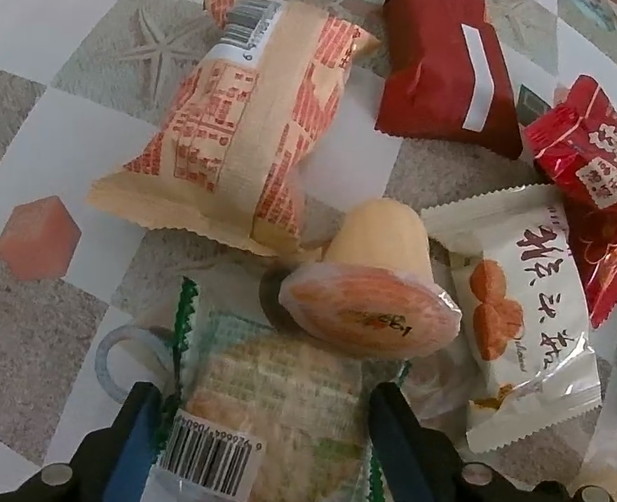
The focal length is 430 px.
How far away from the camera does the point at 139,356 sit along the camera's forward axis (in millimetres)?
124

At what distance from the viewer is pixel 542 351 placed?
0.131 meters

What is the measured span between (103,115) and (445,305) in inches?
5.11

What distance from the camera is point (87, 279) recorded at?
0.412 feet

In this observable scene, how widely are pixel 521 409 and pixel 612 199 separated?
0.262 ft

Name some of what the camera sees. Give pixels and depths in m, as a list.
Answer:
- rice cracker pack [270,444]: 0.103 m

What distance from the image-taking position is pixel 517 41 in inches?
7.36

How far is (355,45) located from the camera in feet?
0.458

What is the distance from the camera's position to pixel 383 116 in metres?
0.155

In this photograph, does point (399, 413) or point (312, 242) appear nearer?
point (399, 413)

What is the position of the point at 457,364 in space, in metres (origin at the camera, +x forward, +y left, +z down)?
(0.142, -0.053, 0.039)

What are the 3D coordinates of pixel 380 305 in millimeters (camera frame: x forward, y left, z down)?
(105, -18, 13)

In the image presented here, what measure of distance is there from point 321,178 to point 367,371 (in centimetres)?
6.7

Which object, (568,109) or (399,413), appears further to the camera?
(568,109)

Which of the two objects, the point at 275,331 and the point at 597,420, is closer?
the point at 275,331

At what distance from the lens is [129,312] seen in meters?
0.126

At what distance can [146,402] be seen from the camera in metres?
0.097

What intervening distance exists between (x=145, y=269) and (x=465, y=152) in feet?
0.422
